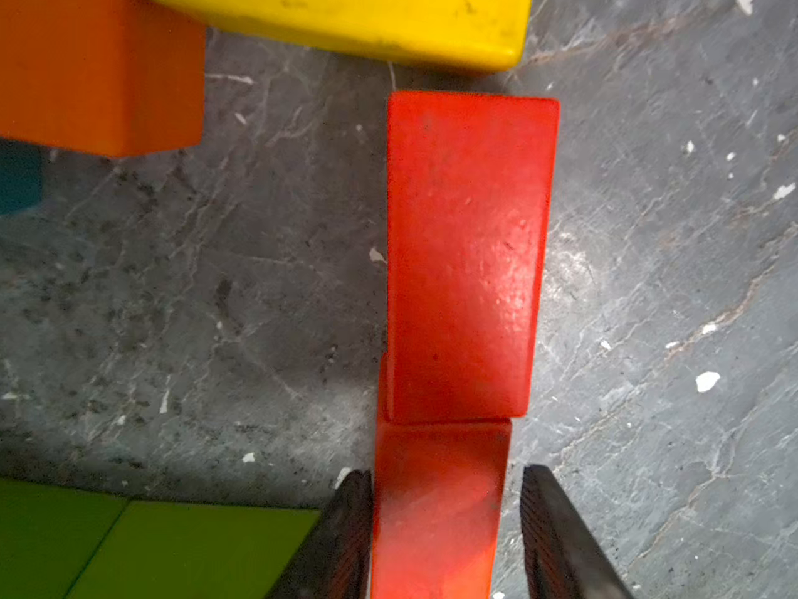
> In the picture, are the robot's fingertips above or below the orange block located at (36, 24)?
below
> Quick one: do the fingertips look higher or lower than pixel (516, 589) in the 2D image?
higher
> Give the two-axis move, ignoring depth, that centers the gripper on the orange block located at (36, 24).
2.3 in to the left and 3.5 in up
